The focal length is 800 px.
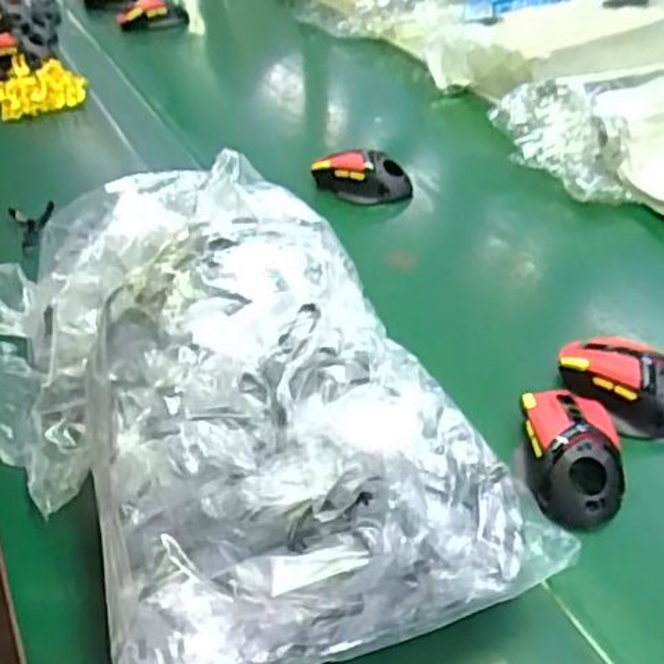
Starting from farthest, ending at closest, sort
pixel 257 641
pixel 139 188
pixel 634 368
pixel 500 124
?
pixel 500 124 → pixel 139 188 → pixel 634 368 → pixel 257 641

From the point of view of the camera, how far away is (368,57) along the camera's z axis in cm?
121.5

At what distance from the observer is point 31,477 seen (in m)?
0.583

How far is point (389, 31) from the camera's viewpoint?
1.207m

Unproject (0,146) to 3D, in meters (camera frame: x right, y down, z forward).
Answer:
(-0.412, -0.230, 1.028)

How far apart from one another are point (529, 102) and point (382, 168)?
0.598 ft

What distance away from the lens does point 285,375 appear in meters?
0.441

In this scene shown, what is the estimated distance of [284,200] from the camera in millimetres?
536

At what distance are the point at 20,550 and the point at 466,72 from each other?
0.811 m

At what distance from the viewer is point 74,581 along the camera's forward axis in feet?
1.703

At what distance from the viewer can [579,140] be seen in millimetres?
854

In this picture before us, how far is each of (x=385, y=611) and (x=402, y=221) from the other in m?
0.540

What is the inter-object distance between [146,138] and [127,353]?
2.749 ft

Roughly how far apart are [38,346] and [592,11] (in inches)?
33.50

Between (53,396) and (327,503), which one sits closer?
(327,503)

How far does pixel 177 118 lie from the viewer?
1262 millimetres

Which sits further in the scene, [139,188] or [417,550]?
[139,188]

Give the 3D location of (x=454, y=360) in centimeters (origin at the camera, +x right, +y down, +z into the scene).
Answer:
(19.0, 4.4, 122.9)

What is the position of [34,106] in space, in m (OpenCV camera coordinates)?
(-0.386, -0.292, 1.074)

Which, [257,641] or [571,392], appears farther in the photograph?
[571,392]

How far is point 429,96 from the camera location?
42.69 inches

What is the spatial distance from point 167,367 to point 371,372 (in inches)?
4.68

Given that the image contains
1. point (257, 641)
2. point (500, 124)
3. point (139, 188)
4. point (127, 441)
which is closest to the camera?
point (257, 641)
